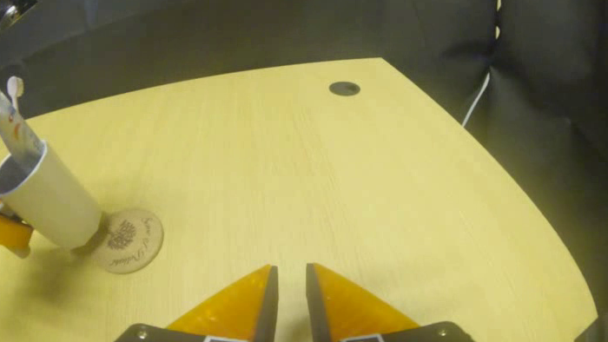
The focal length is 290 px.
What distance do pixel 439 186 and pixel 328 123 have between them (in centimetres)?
19.5

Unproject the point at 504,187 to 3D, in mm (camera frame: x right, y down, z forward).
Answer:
(266, 32, 302)

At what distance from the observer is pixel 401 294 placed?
22.2 centimetres

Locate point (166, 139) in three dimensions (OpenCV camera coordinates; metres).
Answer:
(-0.220, -0.054, 0.405)

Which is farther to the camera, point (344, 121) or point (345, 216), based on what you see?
point (344, 121)

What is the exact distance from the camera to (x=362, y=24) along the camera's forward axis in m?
0.531

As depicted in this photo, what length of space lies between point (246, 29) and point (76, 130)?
448mm

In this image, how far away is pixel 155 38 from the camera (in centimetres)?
48.3

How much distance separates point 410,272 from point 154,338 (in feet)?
0.760

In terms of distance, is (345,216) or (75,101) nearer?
(345,216)

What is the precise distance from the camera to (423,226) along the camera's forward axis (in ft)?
0.905

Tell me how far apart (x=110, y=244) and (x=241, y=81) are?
43.3 centimetres

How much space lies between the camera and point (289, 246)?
26.9 cm

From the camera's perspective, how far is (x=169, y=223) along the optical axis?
28.8 centimetres

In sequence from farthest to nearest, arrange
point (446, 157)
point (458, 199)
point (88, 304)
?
point (446, 157) > point (458, 199) > point (88, 304)

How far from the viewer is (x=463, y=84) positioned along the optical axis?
1.949ft

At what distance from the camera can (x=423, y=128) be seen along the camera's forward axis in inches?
15.82
